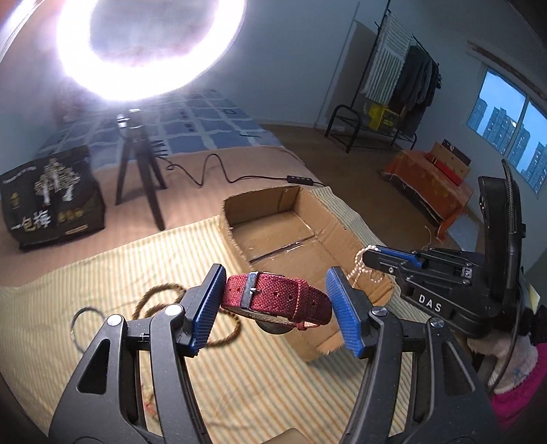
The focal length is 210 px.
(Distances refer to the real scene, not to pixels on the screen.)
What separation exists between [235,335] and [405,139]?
124.02 inches

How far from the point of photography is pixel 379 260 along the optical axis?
0.179 m

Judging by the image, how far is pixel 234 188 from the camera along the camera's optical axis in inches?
17.97

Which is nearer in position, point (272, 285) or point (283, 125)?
point (272, 285)

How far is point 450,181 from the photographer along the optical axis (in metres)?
1.257

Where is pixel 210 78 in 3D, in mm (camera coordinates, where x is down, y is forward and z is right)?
(-1026, 1272, -471)

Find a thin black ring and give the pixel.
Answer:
[76, 317]

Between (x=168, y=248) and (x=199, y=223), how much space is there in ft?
0.244

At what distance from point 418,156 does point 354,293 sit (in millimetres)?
1881

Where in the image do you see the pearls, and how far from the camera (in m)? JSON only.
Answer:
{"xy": [359, 270], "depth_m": 0.206}

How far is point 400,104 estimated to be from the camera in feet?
5.916

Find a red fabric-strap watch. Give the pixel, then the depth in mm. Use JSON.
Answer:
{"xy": [277, 295], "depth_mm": 90}

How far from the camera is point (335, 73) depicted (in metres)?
1.690

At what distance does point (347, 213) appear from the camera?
0.478 metres

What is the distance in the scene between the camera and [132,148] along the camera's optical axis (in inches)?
10.37

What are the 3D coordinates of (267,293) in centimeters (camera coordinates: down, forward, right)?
(3.5, 9.0, -0.3)

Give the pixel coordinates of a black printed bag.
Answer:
[51,198]

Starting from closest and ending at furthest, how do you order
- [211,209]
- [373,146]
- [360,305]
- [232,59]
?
[360,305] < [211,209] < [232,59] < [373,146]

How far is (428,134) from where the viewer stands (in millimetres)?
2170

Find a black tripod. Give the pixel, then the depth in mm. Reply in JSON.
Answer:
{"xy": [140, 161], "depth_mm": 275}

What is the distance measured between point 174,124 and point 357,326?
83.9 cm

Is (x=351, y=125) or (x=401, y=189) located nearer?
(x=401, y=189)
